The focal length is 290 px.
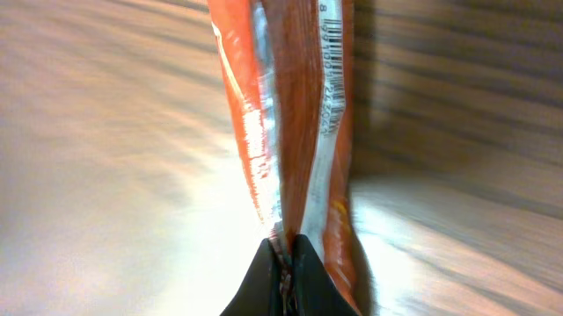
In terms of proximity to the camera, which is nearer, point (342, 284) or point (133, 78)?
point (342, 284)

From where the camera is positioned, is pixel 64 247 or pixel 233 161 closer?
pixel 233 161

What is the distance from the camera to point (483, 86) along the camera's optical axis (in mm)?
84

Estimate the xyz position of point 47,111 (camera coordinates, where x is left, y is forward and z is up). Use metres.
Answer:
(0.159, 0.193, 0.031)

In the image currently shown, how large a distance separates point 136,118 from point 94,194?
8.1 centimetres

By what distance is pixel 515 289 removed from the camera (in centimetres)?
9.6

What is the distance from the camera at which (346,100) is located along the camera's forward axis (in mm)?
100

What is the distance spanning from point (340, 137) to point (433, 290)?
69 millimetres

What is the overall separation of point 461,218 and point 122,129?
0.556 ft

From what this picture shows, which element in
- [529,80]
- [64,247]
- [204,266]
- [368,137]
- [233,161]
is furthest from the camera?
[64,247]

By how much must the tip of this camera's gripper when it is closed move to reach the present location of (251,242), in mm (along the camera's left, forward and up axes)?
(14, 48, -8)

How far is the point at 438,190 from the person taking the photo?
98mm

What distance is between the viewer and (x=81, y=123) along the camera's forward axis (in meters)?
0.179

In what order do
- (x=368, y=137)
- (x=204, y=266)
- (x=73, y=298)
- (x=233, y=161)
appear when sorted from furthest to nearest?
(x=73, y=298), (x=204, y=266), (x=233, y=161), (x=368, y=137)

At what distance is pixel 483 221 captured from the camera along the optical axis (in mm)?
94

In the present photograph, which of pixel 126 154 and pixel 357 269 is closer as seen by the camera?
pixel 357 269

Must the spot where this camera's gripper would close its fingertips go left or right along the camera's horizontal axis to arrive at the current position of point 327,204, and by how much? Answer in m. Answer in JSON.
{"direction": "right", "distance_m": 0.018}

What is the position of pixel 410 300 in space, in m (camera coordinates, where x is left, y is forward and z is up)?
(-0.053, 0.114, -0.058)

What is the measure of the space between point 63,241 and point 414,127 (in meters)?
0.279

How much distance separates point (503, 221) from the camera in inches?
3.60

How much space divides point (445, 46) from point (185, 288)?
18.3cm

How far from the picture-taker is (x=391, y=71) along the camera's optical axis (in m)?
0.094

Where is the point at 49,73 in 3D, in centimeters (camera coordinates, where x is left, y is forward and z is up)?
(14.5, 17.9, 5.3)

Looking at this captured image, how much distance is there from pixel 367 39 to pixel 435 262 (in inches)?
3.30

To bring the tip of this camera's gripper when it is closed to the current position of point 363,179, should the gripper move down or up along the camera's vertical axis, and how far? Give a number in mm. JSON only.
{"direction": "up", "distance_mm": 26}

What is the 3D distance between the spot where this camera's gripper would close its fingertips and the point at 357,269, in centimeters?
4.4

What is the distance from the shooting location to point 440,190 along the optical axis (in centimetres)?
9.7
